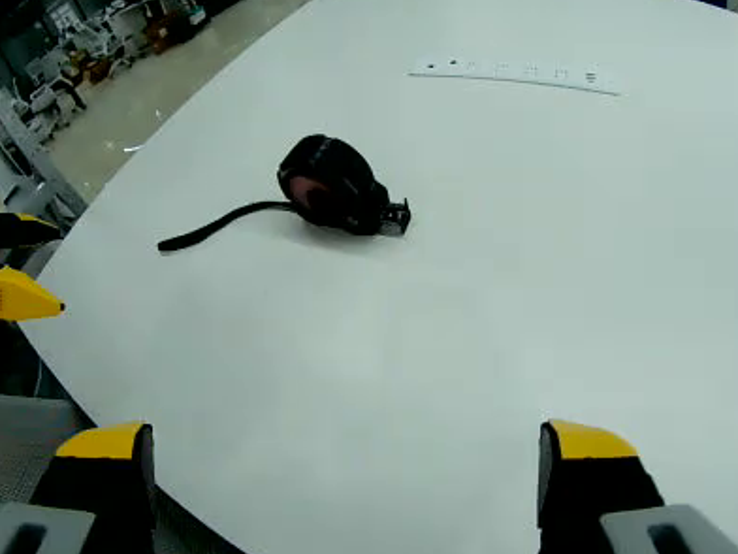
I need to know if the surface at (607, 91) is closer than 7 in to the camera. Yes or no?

No.

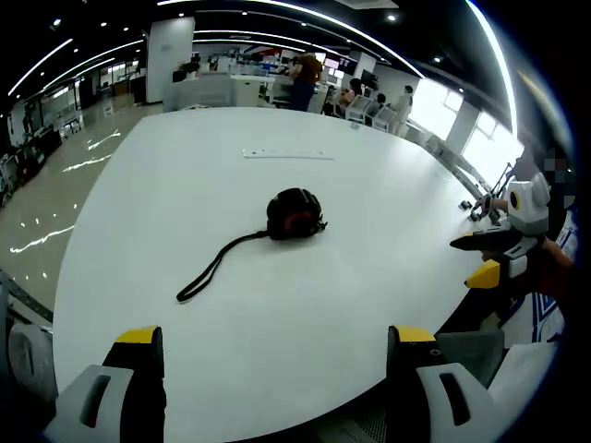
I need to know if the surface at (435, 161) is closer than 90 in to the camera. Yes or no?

Yes.

